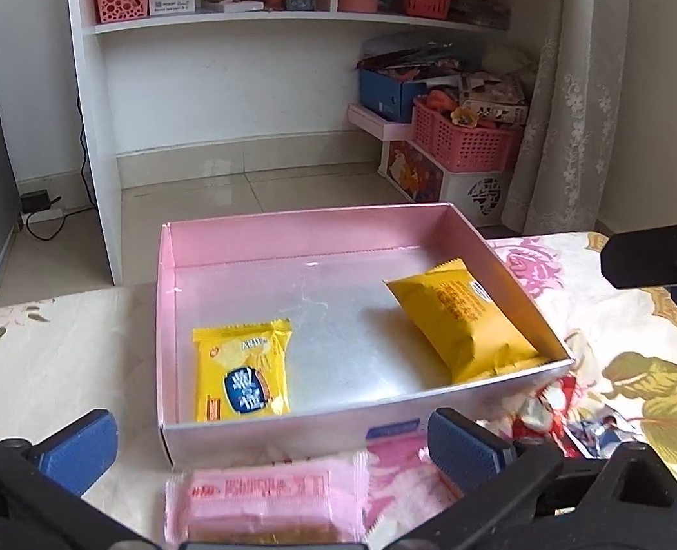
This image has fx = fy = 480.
(1) How far away does the yellow biscuit pack at (242, 376) sit from the point where this was shot?
Solution: 28 centimeters
(2) How far away does the curtain at (579, 57) sit from the point where this was shot?
Solution: 75 centimeters
(3) How far away does the pink snack pack at (270, 501) sit from the point where this was shot?
Solution: 21 centimeters
